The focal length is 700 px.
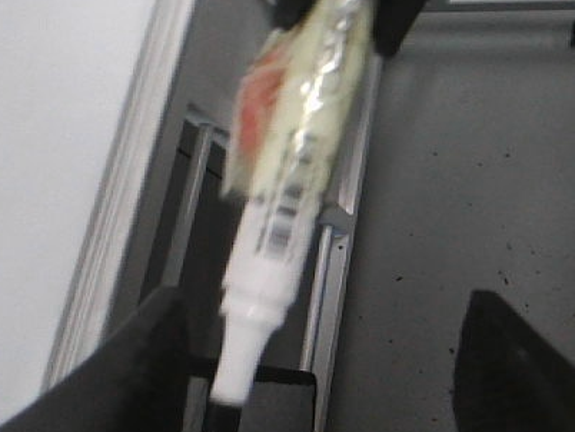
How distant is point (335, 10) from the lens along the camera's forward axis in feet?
0.445

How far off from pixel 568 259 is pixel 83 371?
3.347 feet

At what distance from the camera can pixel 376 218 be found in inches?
44.57

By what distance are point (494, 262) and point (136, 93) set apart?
0.834 m

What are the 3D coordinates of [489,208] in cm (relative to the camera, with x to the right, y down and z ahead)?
(31.0, -1.2, 107.4)

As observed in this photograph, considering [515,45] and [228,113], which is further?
[515,45]

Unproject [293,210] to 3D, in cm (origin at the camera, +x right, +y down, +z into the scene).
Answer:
(0.1, -0.1, 13.4)

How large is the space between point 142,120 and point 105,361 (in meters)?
0.236

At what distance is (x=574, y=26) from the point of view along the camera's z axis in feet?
3.578

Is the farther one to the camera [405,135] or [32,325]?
[405,135]

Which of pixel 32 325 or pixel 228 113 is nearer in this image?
pixel 32 325

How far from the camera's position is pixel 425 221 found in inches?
43.46

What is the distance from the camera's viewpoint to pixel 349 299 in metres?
1.114

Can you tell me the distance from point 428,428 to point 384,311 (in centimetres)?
17.3

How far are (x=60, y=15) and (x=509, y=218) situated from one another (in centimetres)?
88.0

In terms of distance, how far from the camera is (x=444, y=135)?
3.709 ft

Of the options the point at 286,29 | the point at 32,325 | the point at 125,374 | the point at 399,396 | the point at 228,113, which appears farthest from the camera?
the point at 399,396

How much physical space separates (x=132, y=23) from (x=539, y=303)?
84.6 centimetres

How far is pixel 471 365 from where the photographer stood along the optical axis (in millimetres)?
108

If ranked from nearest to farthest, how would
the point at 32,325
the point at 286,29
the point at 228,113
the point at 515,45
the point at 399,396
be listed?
the point at 286,29 < the point at 32,325 < the point at 228,113 < the point at 399,396 < the point at 515,45

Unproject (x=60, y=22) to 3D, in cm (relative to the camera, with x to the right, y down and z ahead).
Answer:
(-9.6, -8.2, 29.9)

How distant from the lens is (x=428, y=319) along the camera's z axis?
41.91 inches

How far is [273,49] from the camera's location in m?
0.146
